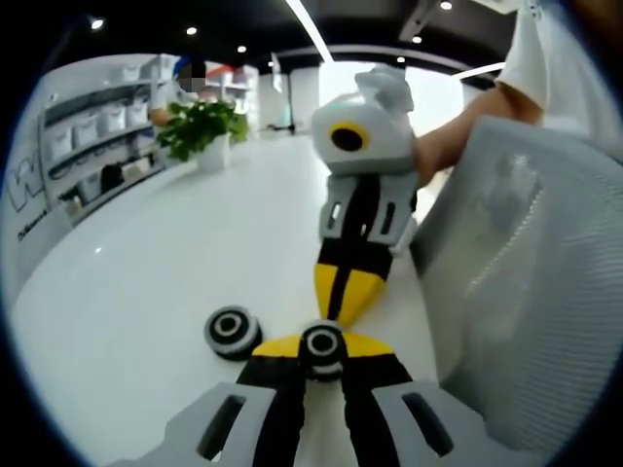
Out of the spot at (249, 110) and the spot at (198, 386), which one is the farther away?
the spot at (249, 110)
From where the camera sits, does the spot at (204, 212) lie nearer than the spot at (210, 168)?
yes
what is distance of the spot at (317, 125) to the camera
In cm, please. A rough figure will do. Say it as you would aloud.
thirteen centimetres
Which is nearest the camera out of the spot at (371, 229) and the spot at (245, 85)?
the spot at (371, 229)
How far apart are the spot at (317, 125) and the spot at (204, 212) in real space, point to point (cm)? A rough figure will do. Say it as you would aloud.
thirty-one centimetres
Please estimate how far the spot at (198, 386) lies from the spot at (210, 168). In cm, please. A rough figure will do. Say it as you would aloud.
seventy-six centimetres
